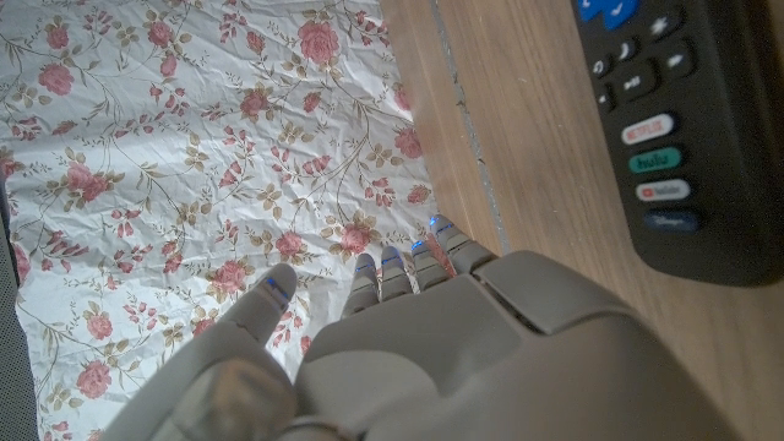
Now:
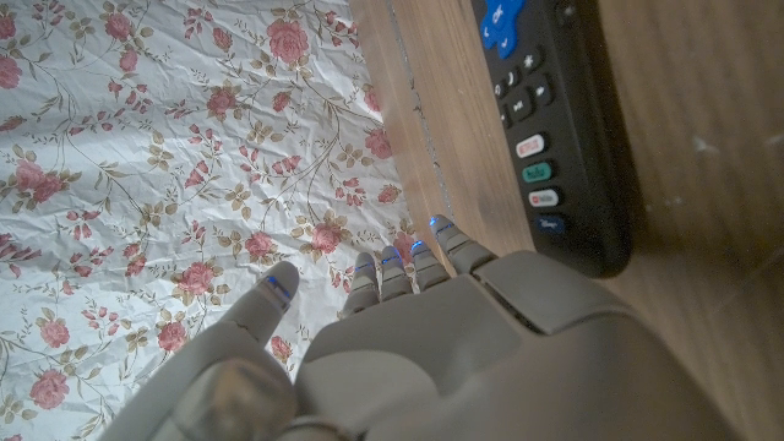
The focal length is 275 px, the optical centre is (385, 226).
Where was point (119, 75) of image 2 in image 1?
[159, 80]
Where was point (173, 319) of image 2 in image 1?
[207, 315]
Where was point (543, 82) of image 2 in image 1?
[681, 49]
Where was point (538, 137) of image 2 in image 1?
[663, 118]
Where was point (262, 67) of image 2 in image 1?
[293, 69]
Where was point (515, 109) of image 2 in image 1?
[626, 87]
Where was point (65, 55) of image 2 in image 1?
[112, 63]
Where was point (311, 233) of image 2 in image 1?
[341, 233]
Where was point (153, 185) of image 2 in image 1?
[189, 185]
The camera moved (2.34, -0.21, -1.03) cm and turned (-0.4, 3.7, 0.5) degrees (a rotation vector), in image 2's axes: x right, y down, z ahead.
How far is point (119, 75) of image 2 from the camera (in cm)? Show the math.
Match in image 1: (159, 80)
Lens distortion: small, but non-square pixels can throw off triangulation
Estimated depth ~ 53.9 cm
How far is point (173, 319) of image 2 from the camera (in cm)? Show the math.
Match in image 1: (207, 315)
Lens distortion: small, but non-square pixels can throw off triangulation
Estimated depth ~ 48.5 cm
